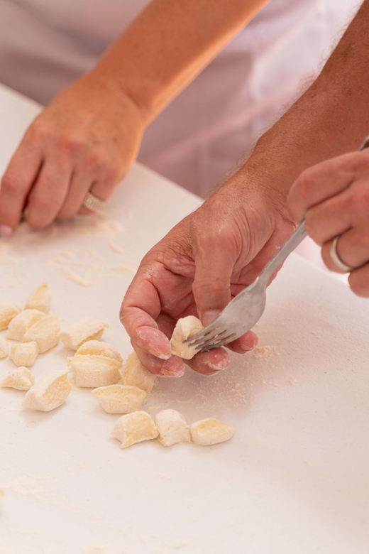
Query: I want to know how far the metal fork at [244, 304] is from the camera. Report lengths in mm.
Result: 537 mm from the camera.
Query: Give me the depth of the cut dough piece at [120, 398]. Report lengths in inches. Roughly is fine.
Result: Estimated at 21 in.
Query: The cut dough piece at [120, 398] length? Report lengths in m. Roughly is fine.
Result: My estimate is 0.03 m.
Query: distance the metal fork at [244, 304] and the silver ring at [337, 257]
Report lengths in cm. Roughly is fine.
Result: Approximately 7 cm.
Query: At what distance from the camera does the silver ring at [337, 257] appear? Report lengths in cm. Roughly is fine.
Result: About 49 cm.
